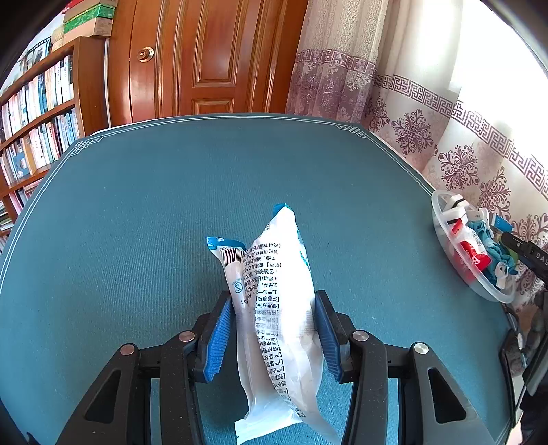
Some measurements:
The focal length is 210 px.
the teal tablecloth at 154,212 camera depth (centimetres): 18.9
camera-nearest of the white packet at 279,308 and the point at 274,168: white packet at 279,308
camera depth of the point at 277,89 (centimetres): 78.9
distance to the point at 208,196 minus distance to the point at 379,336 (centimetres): 7.2
